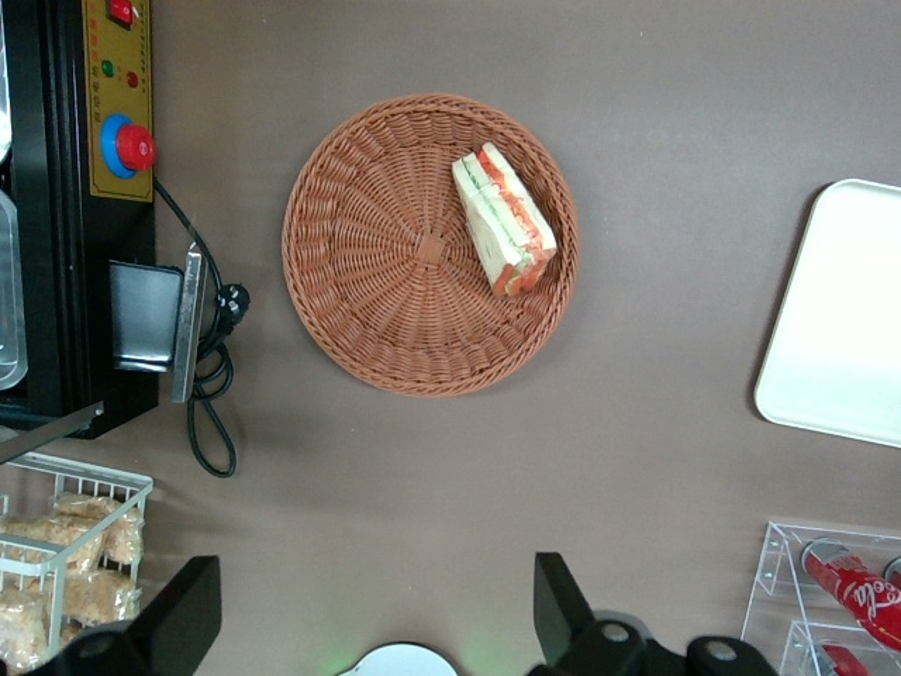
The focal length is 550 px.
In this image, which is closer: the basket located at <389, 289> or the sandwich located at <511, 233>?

the sandwich

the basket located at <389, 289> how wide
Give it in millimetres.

288 mm

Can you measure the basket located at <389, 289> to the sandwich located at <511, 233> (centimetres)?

16.2 cm

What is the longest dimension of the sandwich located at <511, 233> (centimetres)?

14.2 cm

